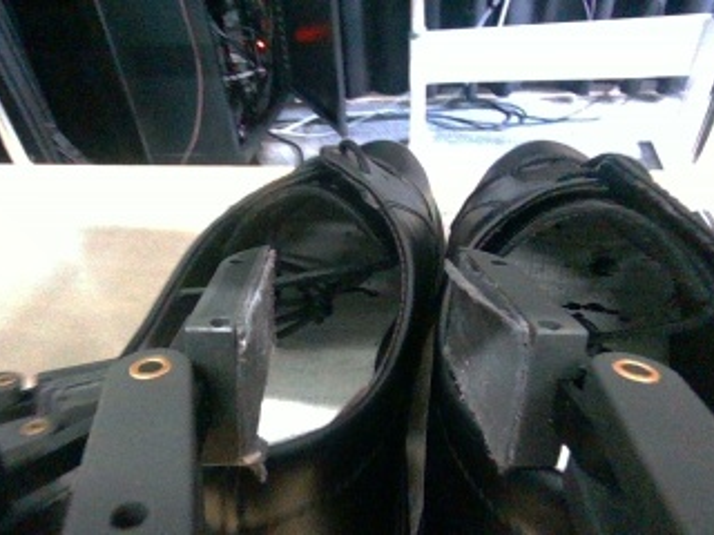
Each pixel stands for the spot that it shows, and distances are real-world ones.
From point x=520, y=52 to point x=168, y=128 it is 110.8 cm.
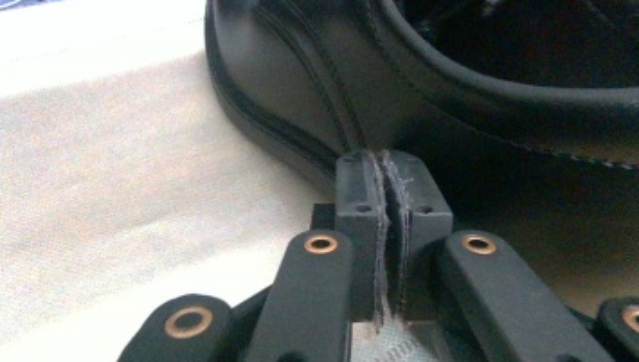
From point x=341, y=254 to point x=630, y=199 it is 5.7 cm.
